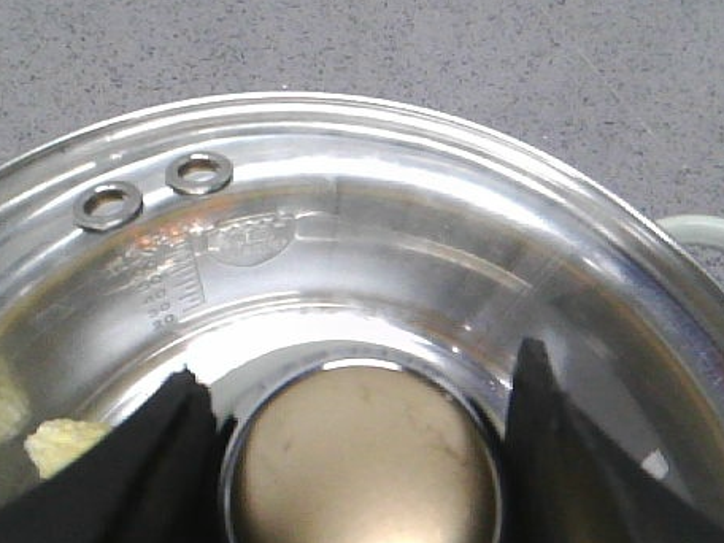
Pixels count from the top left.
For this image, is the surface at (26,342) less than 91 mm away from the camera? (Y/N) N
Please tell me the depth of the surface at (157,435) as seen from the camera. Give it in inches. 3.7 in
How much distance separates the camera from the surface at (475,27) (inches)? 17.3 in
